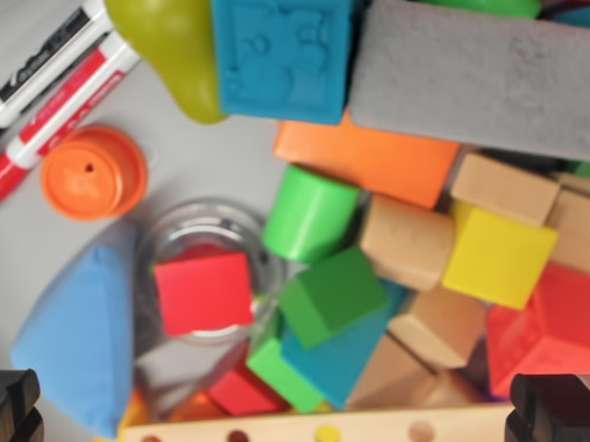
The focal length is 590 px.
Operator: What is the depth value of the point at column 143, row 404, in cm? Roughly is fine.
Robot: 36 cm.
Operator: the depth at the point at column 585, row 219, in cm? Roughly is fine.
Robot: 30 cm.
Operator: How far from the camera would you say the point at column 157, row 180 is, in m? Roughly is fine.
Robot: 0.33 m.
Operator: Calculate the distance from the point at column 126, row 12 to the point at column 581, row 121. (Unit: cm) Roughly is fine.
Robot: 20 cm.
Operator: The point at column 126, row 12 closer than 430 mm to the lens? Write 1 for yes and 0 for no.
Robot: 1
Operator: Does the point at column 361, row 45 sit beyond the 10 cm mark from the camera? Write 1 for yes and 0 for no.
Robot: 1
